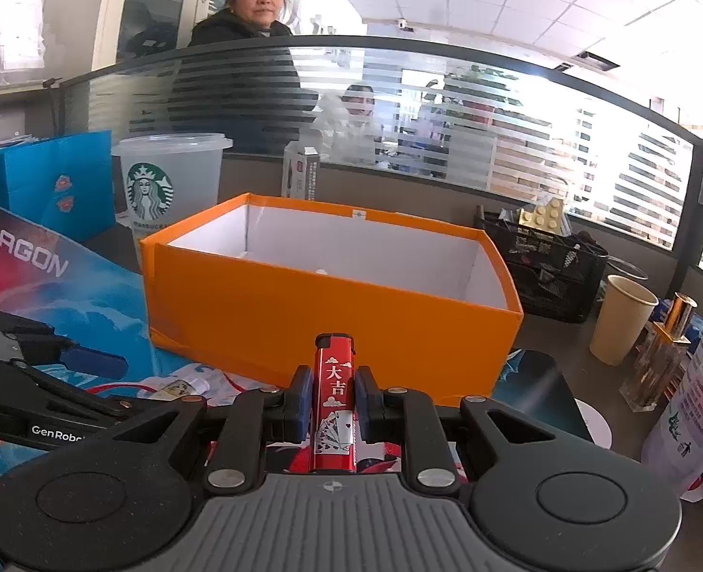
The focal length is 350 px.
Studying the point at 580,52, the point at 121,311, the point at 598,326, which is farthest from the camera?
the point at 580,52

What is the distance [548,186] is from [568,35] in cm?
414.5

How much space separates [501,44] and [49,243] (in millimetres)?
5194

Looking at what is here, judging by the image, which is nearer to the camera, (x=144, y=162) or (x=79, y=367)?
(x=79, y=367)

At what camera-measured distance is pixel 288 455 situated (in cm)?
21.1

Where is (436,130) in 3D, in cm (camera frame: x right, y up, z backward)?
(13.2, 23.4, -49.5)

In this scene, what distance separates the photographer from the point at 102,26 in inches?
22.54

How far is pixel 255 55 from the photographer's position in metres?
0.508

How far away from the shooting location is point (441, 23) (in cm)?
358.1

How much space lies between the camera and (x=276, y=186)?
585 millimetres

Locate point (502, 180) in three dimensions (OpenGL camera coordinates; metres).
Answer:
(0.232, 0.161, -0.496)

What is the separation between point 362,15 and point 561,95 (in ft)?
15.333

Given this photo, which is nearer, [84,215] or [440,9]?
[84,215]

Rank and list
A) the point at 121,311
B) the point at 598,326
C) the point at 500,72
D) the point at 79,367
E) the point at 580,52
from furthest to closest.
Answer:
the point at 580,52 → the point at 500,72 → the point at 598,326 → the point at 121,311 → the point at 79,367

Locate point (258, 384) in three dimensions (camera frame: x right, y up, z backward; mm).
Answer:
(-72, -77, -265)

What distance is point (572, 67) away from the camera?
138.48 inches

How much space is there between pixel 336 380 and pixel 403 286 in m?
0.297

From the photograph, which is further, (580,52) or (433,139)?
(580,52)

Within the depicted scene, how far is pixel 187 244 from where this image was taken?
0.312 meters

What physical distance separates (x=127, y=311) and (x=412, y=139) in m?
0.456

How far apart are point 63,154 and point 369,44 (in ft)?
1.696

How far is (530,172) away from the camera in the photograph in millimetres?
479

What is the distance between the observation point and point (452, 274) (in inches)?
15.73
